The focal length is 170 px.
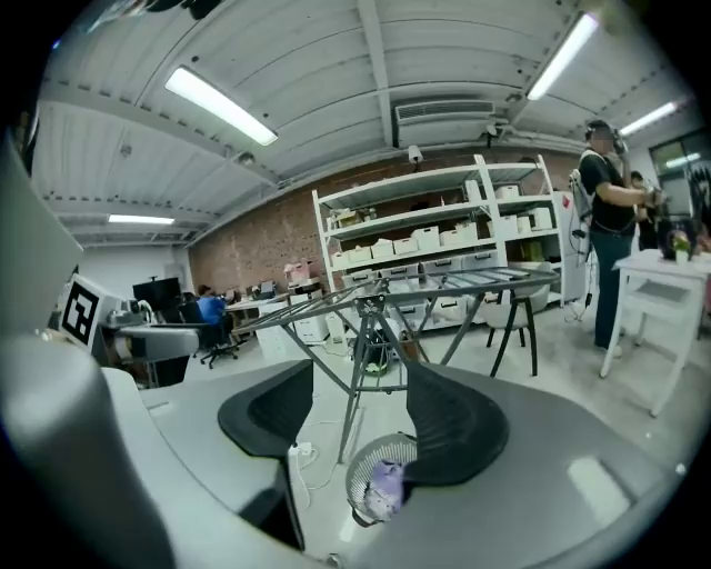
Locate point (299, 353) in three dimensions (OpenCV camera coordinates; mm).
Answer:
(-778, 964, 2077)

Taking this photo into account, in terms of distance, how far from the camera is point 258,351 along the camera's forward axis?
2279 mm

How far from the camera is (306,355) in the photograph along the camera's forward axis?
6.617ft

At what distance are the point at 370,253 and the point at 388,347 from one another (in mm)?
996

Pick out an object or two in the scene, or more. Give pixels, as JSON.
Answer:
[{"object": "ribbed ceiling", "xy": [367, 68]}]

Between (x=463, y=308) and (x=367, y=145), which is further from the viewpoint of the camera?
(x=367, y=145)

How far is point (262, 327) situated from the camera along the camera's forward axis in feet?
1.89

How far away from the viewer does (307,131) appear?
5.686 ft

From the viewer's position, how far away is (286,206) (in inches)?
104.90

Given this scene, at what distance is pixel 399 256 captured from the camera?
1760 mm

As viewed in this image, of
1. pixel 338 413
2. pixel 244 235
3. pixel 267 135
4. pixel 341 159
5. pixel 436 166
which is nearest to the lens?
pixel 338 413

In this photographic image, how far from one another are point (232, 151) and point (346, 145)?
5.346 ft

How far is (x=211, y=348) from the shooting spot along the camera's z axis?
217.9 centimetres

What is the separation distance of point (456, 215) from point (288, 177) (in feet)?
9.48

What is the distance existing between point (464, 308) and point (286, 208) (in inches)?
119.73

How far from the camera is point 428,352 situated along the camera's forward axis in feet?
5.08

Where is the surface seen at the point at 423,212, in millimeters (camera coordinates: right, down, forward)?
(691, -722, 1623)

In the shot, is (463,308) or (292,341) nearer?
(463,308)
